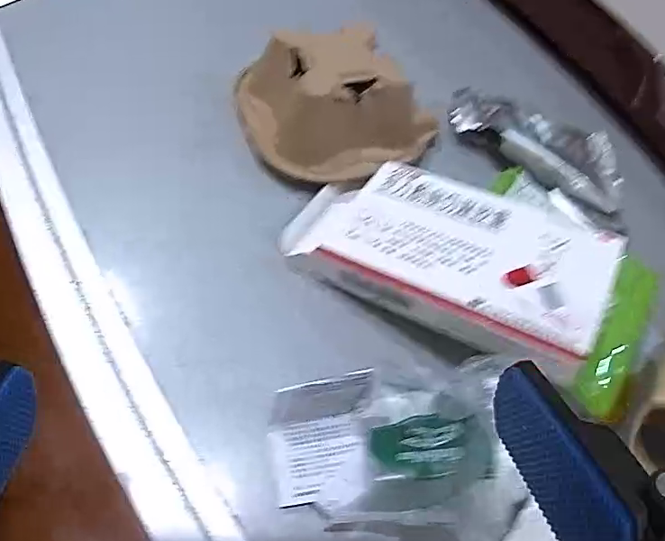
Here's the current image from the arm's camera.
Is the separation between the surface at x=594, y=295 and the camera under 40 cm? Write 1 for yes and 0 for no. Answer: 1
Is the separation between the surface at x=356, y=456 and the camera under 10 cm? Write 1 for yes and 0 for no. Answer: 0
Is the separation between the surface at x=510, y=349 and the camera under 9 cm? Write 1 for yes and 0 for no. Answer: 0
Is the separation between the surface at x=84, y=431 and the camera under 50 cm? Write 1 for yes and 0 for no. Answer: 0
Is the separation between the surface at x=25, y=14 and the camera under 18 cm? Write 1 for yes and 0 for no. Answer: 0
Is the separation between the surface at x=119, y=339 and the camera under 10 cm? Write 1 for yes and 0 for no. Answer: 0
